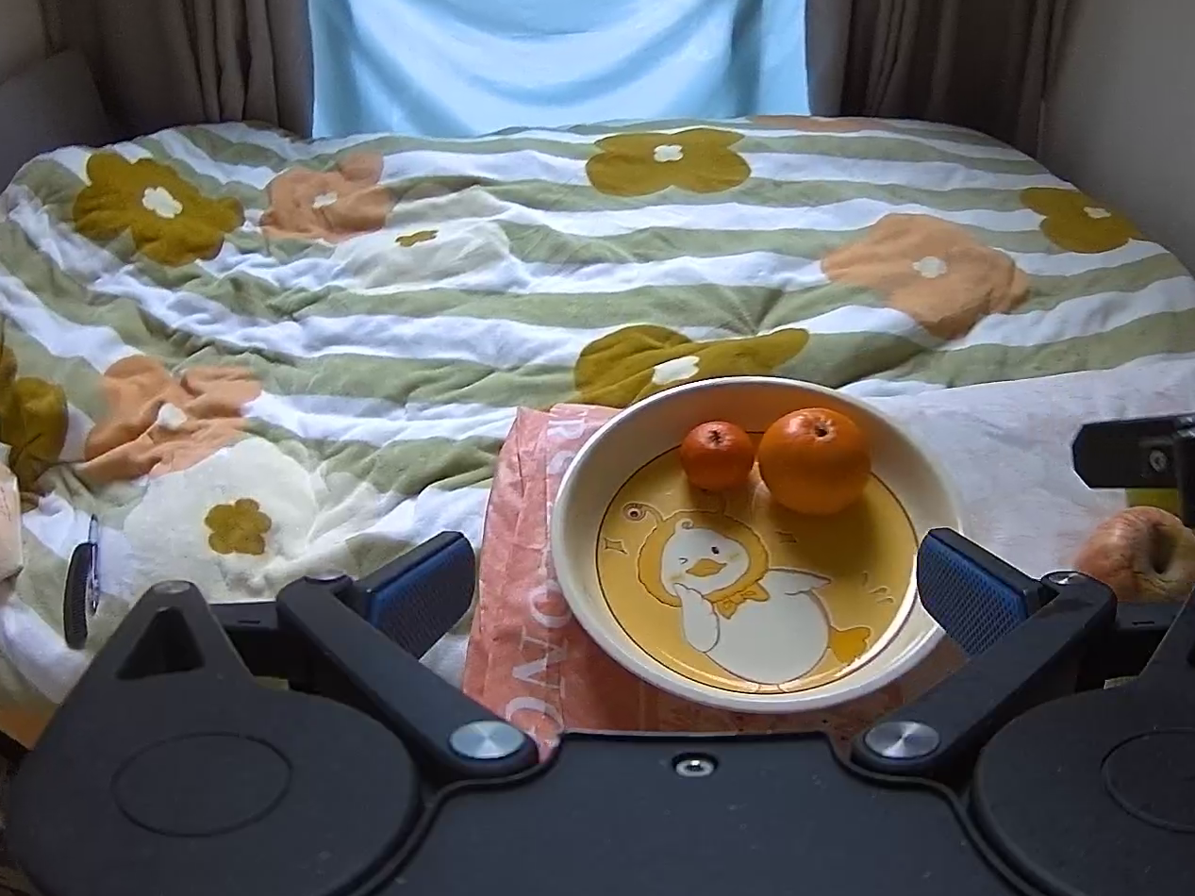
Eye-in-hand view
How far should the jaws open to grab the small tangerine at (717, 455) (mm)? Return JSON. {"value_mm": 39}
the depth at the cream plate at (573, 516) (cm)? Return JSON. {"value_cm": 33.0}
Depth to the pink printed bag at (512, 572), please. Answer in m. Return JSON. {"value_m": 0.321}
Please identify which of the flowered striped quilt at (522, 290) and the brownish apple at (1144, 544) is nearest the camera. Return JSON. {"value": "brownish apple"}
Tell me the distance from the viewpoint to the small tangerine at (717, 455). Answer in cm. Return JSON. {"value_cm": 35.7}
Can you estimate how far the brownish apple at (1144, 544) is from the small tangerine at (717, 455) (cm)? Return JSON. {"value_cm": 21.9}
